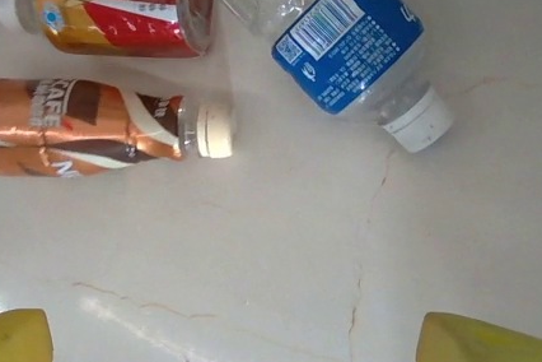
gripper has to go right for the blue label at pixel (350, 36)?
Yes
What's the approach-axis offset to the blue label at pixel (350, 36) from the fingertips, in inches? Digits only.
6.1
